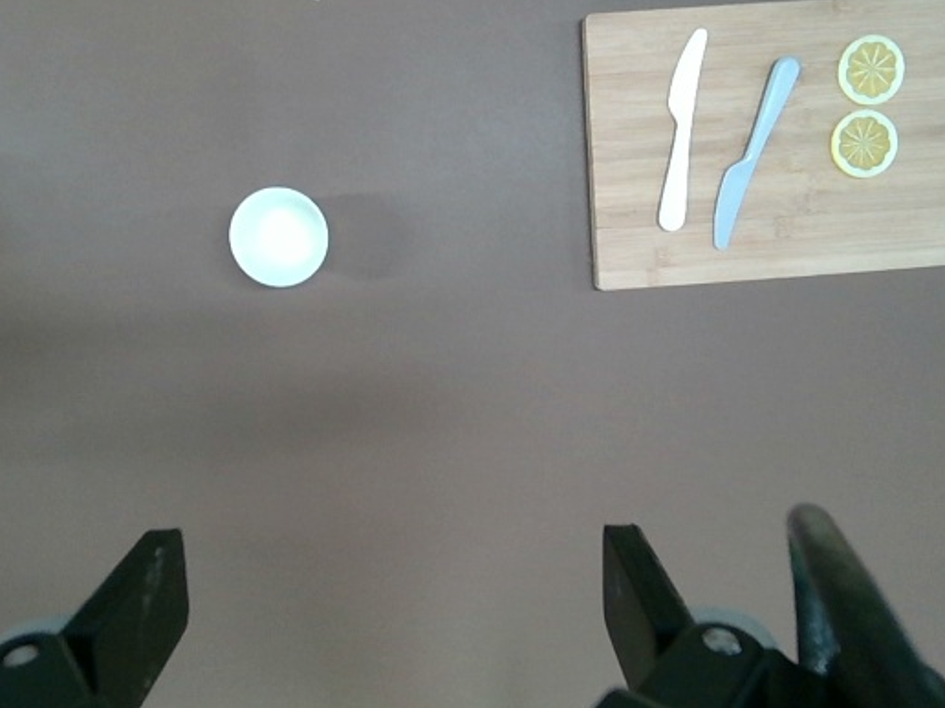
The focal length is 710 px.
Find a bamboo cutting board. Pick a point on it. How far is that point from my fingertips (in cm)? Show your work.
Where the fingertips would meet: at (393, 537), depth ≈ 16.4 cm
Bamboo cutting board: at (812, 220), depth ≈ 62.7 cm
Ahead = object depth - fingertip depth = 62.7 - 16.4 = 46.3 cm
Right of the fingertips ≈ 34.2 cm
Down from the fingertips ≈ -11.2 cm
Straight-line distance = √(ahead² + right² + down²) = √(46.3² + 34.2² + (-11.2)²) = 58.6 cm
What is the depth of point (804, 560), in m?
0.129
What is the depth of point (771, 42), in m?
0.608
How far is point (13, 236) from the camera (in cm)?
62.6
